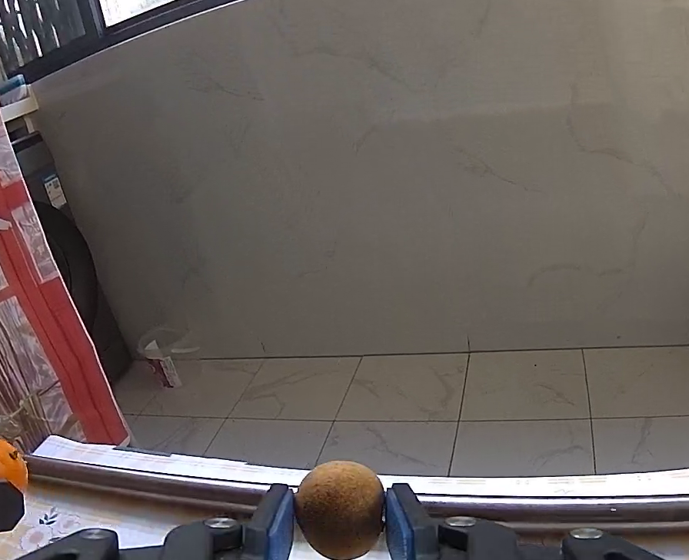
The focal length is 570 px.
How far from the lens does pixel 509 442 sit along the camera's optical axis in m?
1.156

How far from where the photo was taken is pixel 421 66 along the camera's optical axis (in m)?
1.205

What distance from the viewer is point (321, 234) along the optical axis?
1458 mm

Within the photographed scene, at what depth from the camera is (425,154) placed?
129.2cm

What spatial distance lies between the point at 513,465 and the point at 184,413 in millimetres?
896

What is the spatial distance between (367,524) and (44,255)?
3.247 ft

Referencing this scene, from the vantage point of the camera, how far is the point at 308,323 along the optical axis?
5.203ft

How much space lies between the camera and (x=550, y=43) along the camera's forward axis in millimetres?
1098

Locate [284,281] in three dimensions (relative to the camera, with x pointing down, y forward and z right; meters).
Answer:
(0.004, 1.549, -0.162)

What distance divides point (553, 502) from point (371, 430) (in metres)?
0.949

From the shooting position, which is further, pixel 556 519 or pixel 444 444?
pixel 444 444

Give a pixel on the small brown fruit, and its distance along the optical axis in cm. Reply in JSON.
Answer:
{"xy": [341, 510], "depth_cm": 12.8}

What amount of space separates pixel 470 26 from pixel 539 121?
0.255 meters

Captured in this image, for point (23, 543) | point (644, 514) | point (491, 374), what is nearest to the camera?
point (644, 514)

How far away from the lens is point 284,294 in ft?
5.138

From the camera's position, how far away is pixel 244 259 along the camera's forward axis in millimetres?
1551

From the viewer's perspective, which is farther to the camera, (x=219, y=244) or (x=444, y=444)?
(x=219, y=244)

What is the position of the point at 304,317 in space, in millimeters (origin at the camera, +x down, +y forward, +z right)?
(102, 1584, -111)
